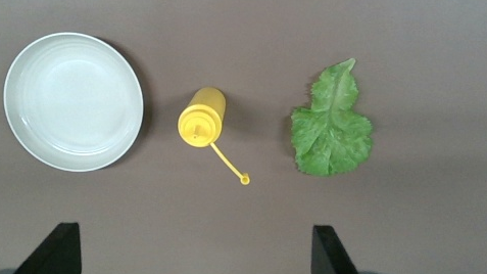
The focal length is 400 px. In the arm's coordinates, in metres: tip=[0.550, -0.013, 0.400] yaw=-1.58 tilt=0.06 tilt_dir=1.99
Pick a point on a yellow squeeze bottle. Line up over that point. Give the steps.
Yellow squeeze bottle: at (201, 119)
Where the gripper would land: (230, 93)
Error right in the picture: about -0.026 m
Error up in the picture: about -0.005 m
Picture right, in the arm's axes = (cos(yaw), sin(yaw)) = (cos(-1.58), sin(-1.58)) = (-0.009, -1.000)
Picture up, in the arm's axes = (-sin(yaw), cos(yaw)) = (1.000, -0.009)
Move = error right * picture right + error up * picture up = -0.026 * (-0.009, -1.000) + (-0.005) * (1.000, -0.009) = (-0.005, 0.026) m
New position = tip + move = (0.550, -0.013) + (-0.005, 0.026) = (0.545, 0.013) m
Distance to move = sqrt((-0.005)^2 + 0.026^2) = 0.026 m
Lined up before the move (within 0.02 m)? 0.026 >= 0.02, so no
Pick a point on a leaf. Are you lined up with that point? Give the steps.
Leaf: at (331, 140)
Where the gripper would land: (230, 93)
Error right in the picture: about 0.139 m
Error up in the picture: about -0.064 m
Picture right, in the arm's axes = (cos(yaw), sin(yaw)) = (cos(-1.58), sin(-1.58)) = (-0.009, -1.000)
Picture up, in the arm's axes = (-sin(yaw), cos(yaw)) = (1.000, -0.009)
Move = error right * picture right + error up * picture up = 0.139 * (-0.009, -1.000) + (-0.064) * (1.000, -0.009) = (-0.065, -0.138) m
New position = tip + move = (0.550, -0.013) + (-0.065, -0.138) = (0.485, -0.151) m
Distance to move = sqrt((-0.065)^2 + (-0.138)^2) = 0.153 m
Lined up (within 0.02 m)? 0.153 >= 0.02, so no
